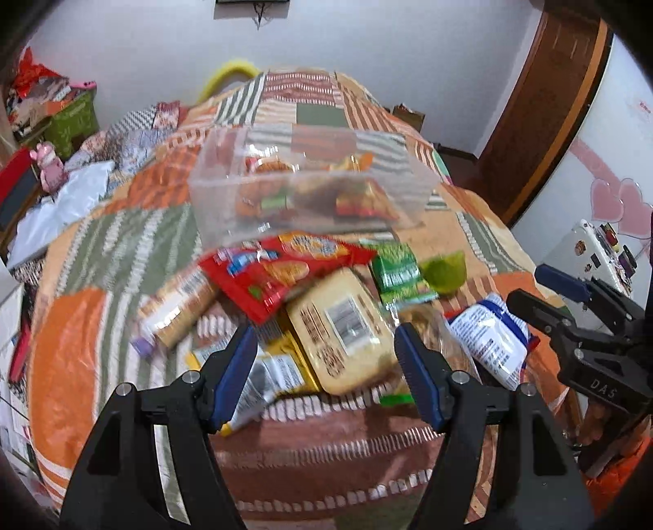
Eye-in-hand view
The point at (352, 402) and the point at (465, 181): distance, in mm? They're about 2096 millimeters apart.
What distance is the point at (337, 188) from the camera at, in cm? Around 22.8 centimeters.
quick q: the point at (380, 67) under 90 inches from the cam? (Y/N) Y
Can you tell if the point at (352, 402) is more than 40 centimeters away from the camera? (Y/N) N
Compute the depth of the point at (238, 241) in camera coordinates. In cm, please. The depth is 24.2 centimeters.
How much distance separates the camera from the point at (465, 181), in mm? 1757 millimeters.
